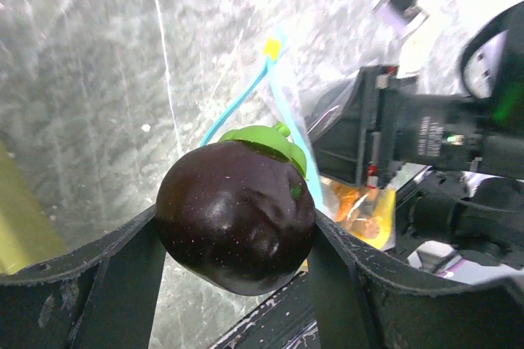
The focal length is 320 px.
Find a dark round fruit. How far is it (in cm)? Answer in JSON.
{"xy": [235, 213], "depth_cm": 10.4}
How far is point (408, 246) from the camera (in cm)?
41.8
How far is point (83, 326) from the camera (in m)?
0.071
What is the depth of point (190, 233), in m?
0.107
